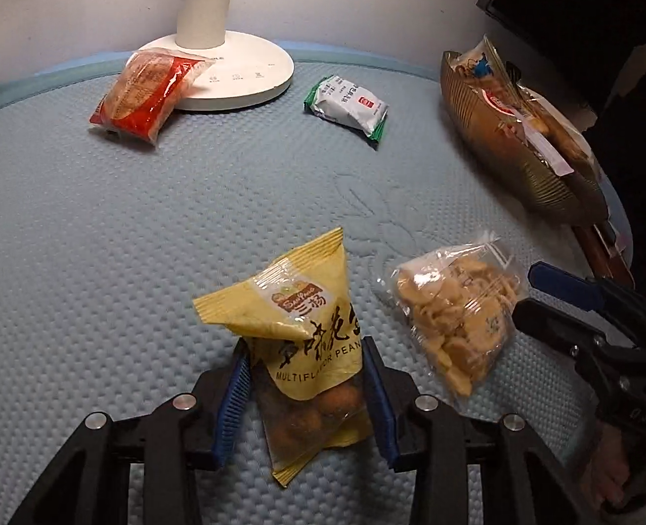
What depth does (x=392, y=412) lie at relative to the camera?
2.94 inches

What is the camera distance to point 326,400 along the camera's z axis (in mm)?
102

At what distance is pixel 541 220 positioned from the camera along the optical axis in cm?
28.2

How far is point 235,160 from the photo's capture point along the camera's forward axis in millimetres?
180

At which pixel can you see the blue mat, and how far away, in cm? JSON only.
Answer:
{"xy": [56, 250], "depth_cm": 11.6}

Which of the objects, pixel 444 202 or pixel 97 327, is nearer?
pixel 97 327

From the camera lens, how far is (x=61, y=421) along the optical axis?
8.3 cm

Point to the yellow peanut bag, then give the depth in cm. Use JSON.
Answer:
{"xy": [303, 344], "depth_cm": 9.2}

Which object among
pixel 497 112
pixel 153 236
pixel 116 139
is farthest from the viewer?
pixel 497 112

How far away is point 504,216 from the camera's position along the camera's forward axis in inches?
9.97

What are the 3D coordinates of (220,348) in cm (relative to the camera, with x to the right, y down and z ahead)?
(-4.5, 3.8, 12.7)

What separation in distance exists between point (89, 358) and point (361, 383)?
0.119 meters

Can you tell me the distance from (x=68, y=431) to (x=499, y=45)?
0.726 m

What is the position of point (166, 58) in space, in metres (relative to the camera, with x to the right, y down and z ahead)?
(-0.102, -0.140, 0.152)

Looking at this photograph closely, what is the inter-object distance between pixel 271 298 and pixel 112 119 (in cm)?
16.4

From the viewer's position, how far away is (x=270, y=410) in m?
0.108

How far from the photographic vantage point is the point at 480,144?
0.237 m

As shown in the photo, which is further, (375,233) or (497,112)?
(497,112)

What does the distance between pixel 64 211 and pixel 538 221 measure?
0.417 m
